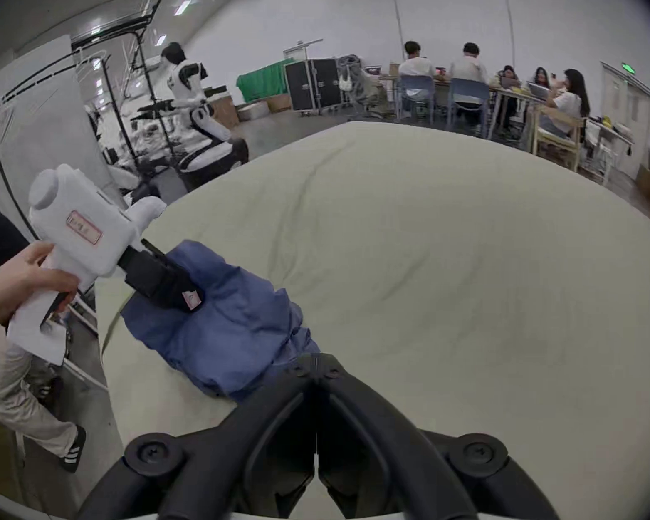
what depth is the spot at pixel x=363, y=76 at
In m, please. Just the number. 2.852
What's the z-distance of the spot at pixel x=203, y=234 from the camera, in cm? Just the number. 52.3
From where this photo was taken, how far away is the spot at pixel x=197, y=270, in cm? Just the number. 25.4
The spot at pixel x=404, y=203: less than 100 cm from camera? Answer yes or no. yes
